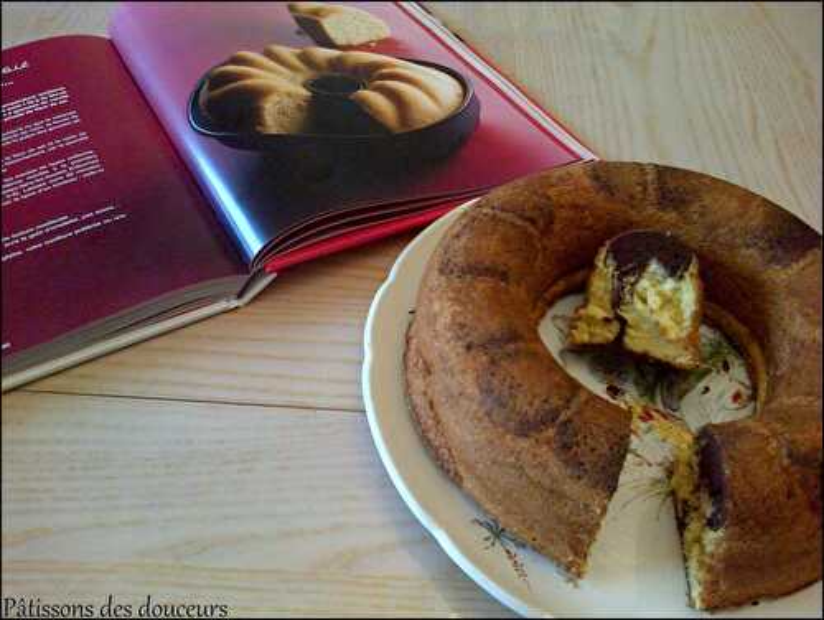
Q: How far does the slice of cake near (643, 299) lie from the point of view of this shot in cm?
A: approximately 63.2 cm
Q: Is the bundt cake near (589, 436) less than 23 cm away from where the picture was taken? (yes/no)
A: no
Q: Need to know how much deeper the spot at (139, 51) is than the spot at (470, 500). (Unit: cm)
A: approximately 21.1 cm
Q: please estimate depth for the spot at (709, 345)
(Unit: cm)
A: approximately 64.9 cm
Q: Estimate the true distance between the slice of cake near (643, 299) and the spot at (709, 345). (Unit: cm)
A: approximately 5.1 cm
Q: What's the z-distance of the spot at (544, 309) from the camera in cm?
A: approximately 65.9 cm
